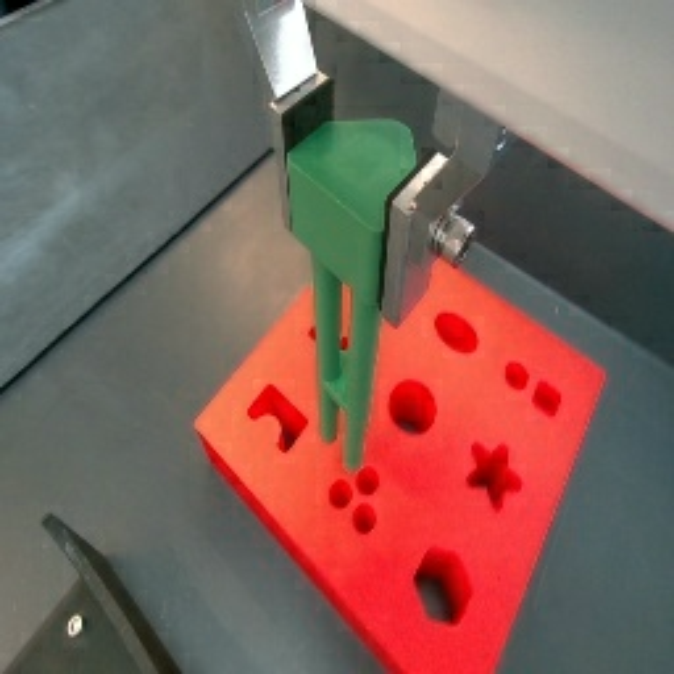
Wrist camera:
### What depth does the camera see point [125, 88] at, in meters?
I'd say 0.44 m.

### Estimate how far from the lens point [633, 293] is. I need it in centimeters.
37 cm or so.

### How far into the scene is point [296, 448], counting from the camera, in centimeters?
Looks like 29 cm.

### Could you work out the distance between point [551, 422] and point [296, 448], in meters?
roughly 0.19 m

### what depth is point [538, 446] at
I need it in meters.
Its depth is about 0.29 m.

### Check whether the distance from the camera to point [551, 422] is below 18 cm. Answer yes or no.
No.

